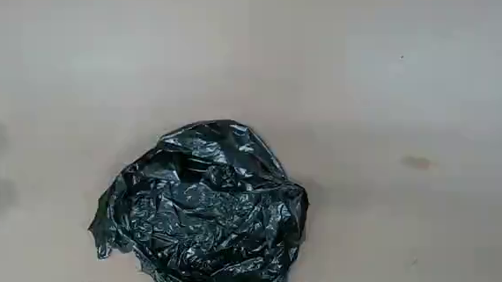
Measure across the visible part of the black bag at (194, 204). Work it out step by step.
Actual size ≈ 34.0 cm
Edge pixels: (127, 165), (293, 262)
Size in pixels = √((293 − 127)² + (262 − 165)²) = 192 px
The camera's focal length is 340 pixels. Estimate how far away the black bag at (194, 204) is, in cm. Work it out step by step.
Depth = focal length × actual size / size in pixels = 340 × 34.0 / 192 = 60.2 cm
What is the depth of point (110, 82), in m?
0.591
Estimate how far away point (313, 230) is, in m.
0.659
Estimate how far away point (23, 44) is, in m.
0.576
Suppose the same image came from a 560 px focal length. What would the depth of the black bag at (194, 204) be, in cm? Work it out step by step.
Depth = focal length × actual size / size in pixels = 560 × 34.0 / 192 = 99.2 cm
